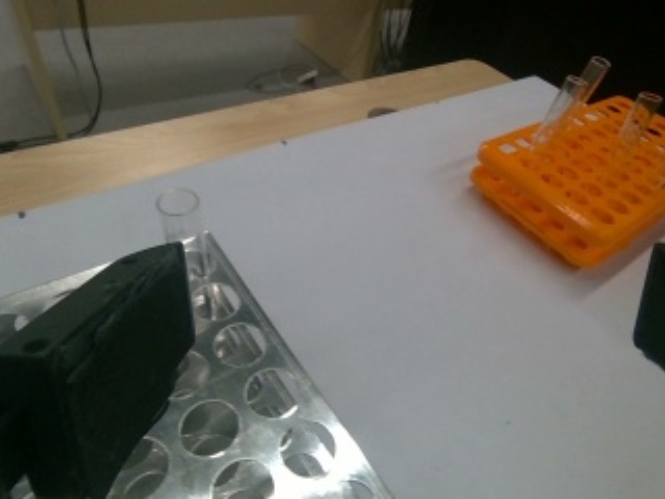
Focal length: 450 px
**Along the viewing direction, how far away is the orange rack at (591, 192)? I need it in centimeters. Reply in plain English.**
In this image, the depth of the orange rack at (591, 192) is roughly 33.6 centimeters.

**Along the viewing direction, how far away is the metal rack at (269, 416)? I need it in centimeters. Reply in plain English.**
In this image, the depth of the metal rack at (269, 416) is roughly 15.5 centimeters.

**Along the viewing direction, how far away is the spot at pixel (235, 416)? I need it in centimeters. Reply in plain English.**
In this image, the depth of the spot at pixel (235, 416) is roughly 15.4 centimeters.

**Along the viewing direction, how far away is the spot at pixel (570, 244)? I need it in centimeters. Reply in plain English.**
In this image, the depth of the spot at pixel (570, 244) is roughly 32.3 centimeters.

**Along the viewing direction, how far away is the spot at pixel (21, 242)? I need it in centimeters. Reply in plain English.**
In this image, the depth of the spot at pixel (21, 242) is roughly 28.5 centimeters.

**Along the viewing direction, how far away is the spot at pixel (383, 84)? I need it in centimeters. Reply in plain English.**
In this image, the depth of the spot at pixel (383, 84) is roughly 54.9 centimeters.

